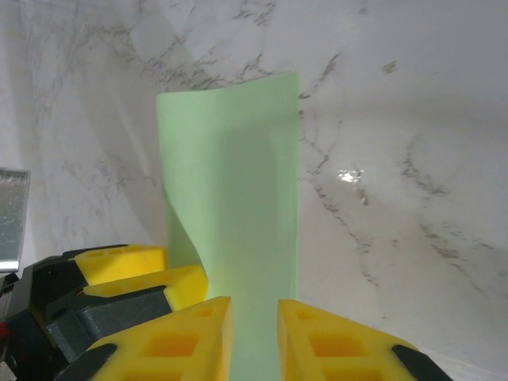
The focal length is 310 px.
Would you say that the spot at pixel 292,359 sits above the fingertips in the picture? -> no
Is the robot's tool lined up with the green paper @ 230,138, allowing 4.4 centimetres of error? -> yes
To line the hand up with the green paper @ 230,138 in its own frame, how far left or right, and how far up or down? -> 1.3 centimetres left, 3.1 centimetres up
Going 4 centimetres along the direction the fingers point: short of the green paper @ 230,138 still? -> yes
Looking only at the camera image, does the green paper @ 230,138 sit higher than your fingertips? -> yes
